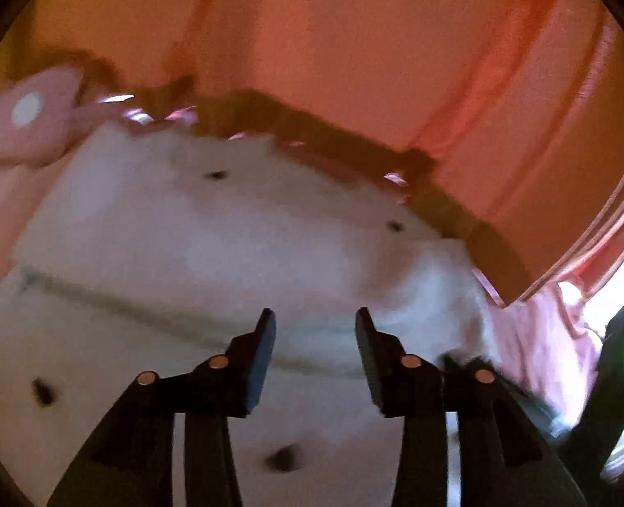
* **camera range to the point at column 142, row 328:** 14.1 cm
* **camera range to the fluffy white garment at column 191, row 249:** 18.4 cm
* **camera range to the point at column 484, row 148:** 23.2 cm
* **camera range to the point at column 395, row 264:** 26.4 cm
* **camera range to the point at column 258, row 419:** 13.8 cm
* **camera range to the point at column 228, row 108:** 25.2 cm
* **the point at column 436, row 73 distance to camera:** 19.5 cm
